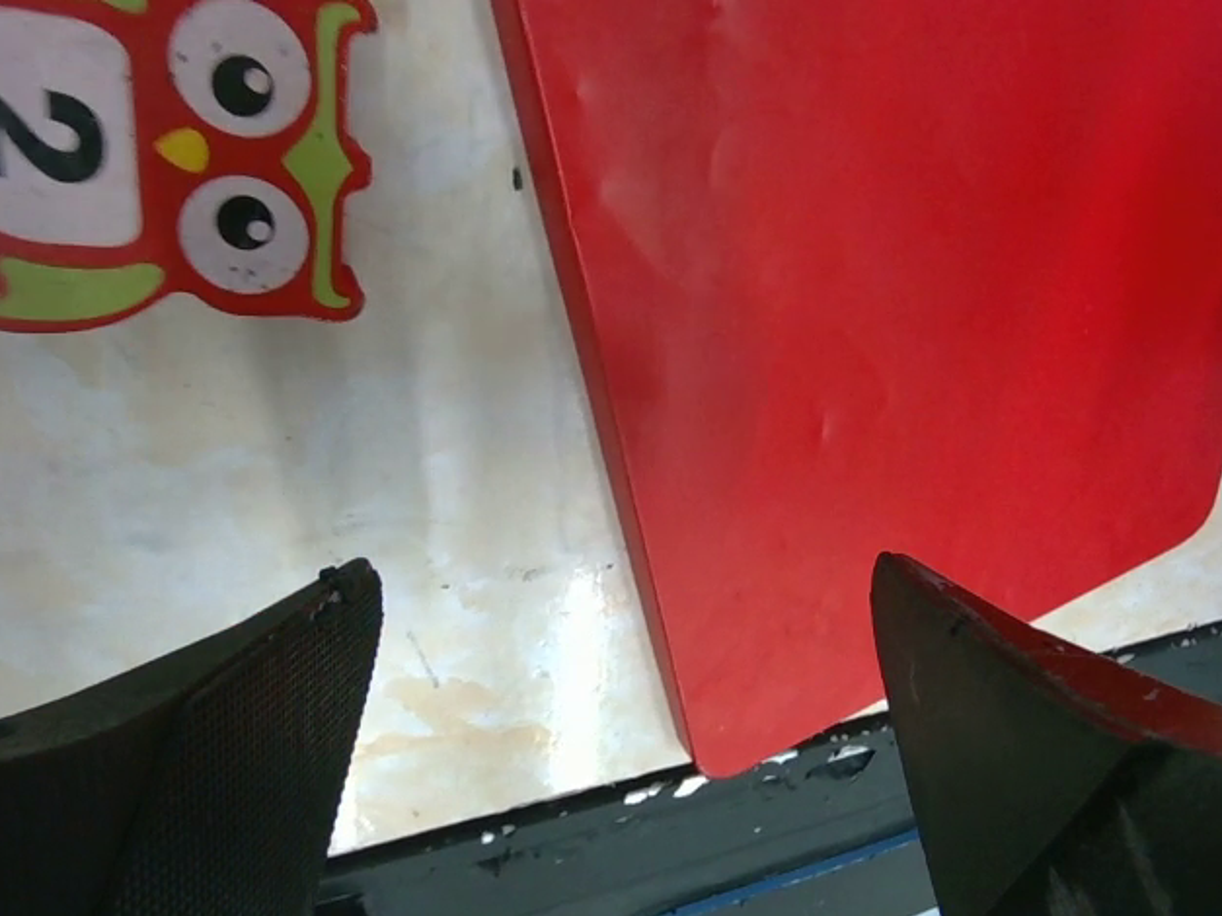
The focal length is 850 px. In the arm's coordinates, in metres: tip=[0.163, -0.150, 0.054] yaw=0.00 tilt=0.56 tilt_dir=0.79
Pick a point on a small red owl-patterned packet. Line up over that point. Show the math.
Small red owl-patterned packet: pixel (86, 145)
Spot straight below the gripper: (541, 467)
Offset right in the image ≈ -0.068 m
Offset up in the image ≈ 0.072 m
Image right, in the arm's axes = (cos(yaw), sin(yaw)) = (cos(0.00), sin(0.00)) = (1.000, 0.000)
Image up, in the arm's axes = (-sin(yaw), cos(yaw)) = (0.000, 1.000)
Move = offset right × image right + offset up × image up = -0.068 × (1.000, 0.000) + 0.072 × (0.000, 1.000) = (-0.068, 0.072) m
New position = tip + move = (0.163, -0.150) + (-0.068, 0.072) = (0.095, -0.078) m
Distance to move = √((-0.068)² + 0.072²) = 0.099 m
Lined up already (within 0.02 m)? 0.099 ≥ 0.02, so no
